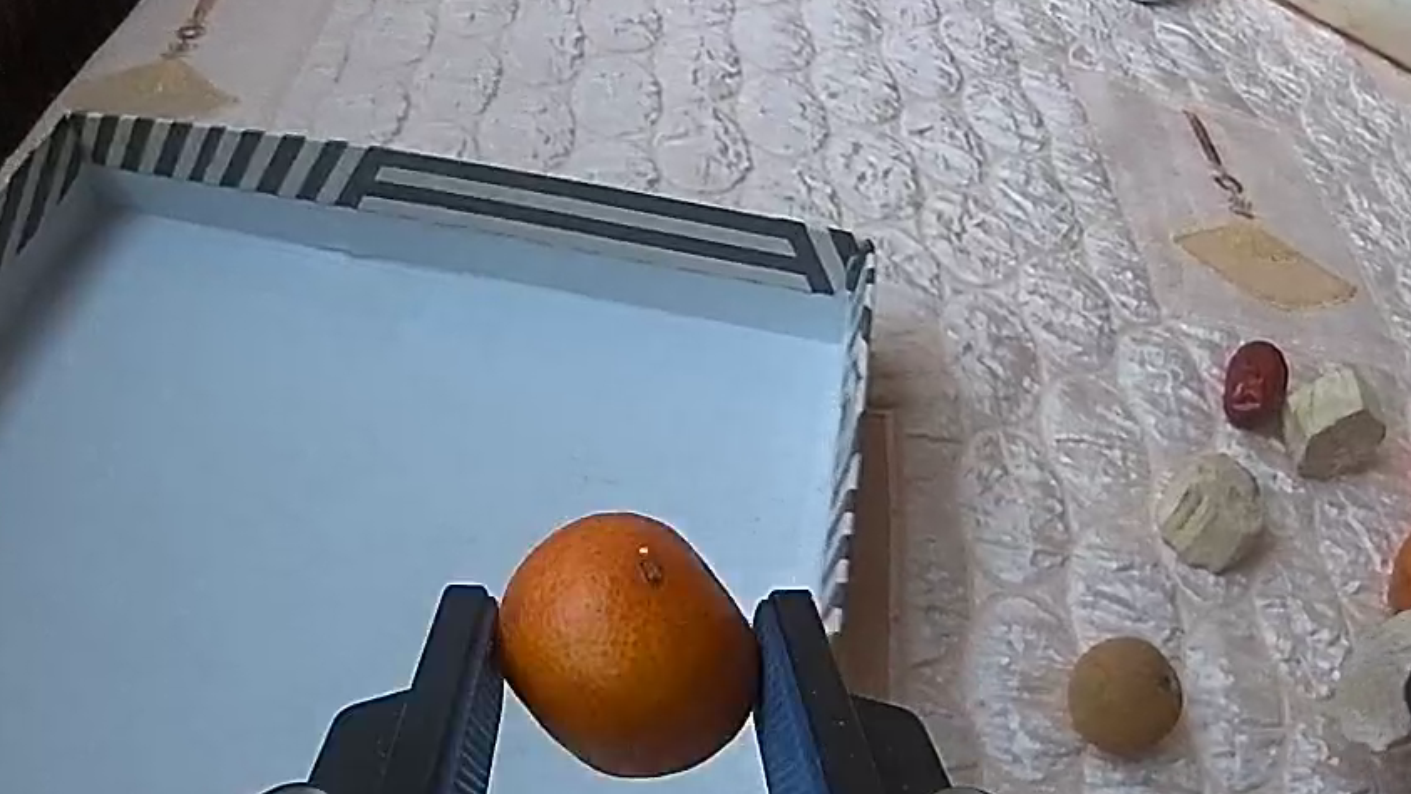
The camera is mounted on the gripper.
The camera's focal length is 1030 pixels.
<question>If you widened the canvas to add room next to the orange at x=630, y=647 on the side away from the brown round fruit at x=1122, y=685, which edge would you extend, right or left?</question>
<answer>left</answer>
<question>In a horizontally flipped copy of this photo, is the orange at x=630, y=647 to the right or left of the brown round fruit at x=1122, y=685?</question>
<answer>right</answer>
